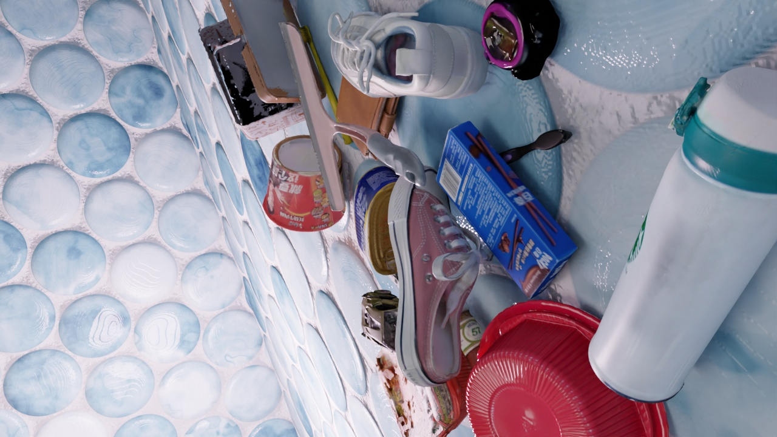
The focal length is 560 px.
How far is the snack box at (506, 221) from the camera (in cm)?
51.9
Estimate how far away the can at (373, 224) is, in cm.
72.7
